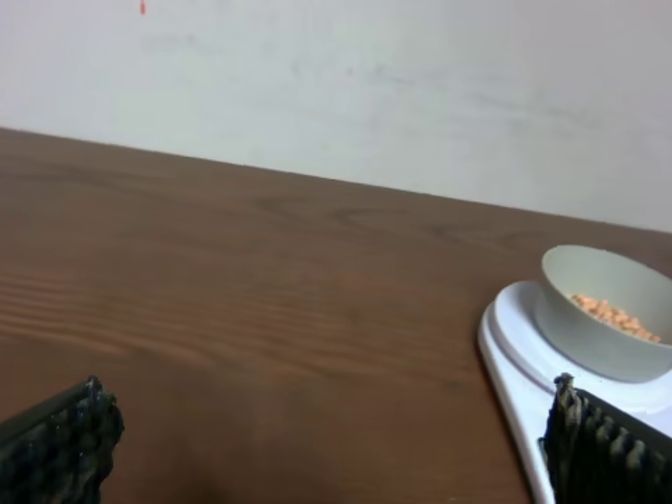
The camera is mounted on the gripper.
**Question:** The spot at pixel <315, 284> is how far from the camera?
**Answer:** About 16.2 inches

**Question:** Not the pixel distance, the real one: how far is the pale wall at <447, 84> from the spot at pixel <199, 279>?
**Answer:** About 15.1 inches

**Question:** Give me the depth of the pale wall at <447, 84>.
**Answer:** About 22.1 inches

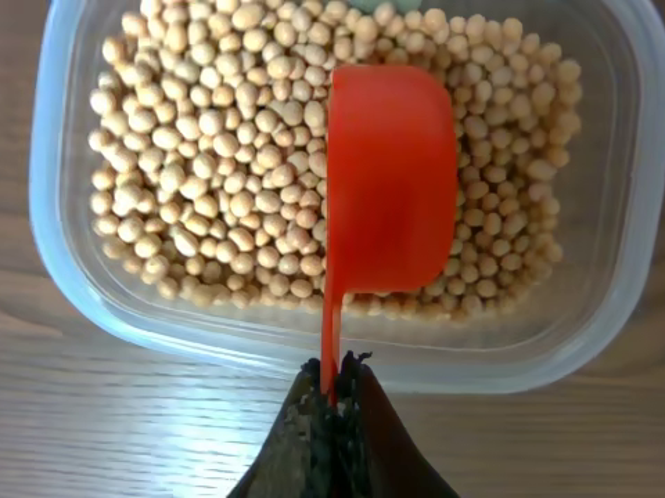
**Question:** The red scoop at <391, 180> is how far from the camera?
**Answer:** About 3.9 inches

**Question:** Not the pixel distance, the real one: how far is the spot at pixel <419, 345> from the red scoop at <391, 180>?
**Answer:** About 2.3 inches

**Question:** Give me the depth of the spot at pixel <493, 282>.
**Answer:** About 5.5 inches

